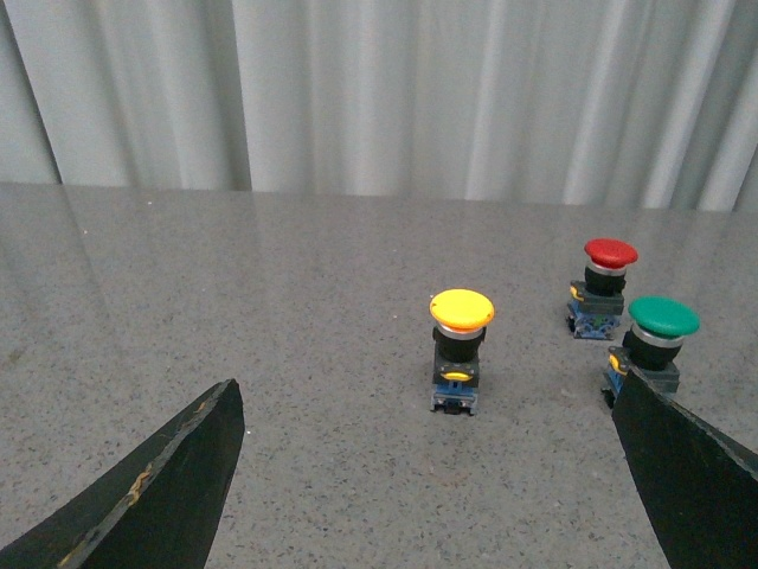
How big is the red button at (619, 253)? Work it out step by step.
True size ≈ 3.6 cm
Endpoints: (588, 253), (637, 253)
Size in pixels = 637 − 588 = 49 px
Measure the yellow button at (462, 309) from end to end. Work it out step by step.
True size ≈ 3.8 cm
Endpoints: (430, 309), (494, 309)
Size in pixels = 494 − 430 = 64 px
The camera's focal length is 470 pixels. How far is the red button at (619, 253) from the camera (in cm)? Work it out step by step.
Depth = focal length × true size ÷ size in pixels = 470 × 3.6 ÷ 49 = 34.5 cm
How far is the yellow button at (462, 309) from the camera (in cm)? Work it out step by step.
Depth = focal length × true size ÷ size in pixels = 470 × 3.8 ÷ 64 = 27.9 cm
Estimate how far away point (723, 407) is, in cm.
31.7
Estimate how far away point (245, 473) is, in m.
0.266
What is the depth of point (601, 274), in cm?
35.8
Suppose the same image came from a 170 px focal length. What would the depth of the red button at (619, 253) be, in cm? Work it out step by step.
Depth = focal length × true size ÷ size in pixels = 170 × 3.6 ÷ 49 = 12.5 cm
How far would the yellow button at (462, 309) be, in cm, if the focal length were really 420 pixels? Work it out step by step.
Depth = focal length × true size ÷ size in pixels = 420 × 3.8 ÷ 64 = 24.9 cm
